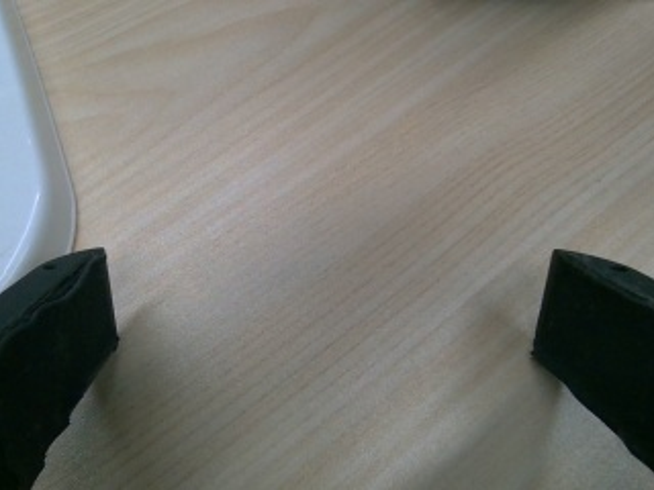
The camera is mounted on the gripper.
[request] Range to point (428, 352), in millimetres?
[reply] 103 mm
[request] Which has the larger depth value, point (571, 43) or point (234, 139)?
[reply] Point (571, 43)
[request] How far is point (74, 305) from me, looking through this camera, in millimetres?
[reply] 71 mm
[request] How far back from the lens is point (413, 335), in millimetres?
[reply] 104 mm
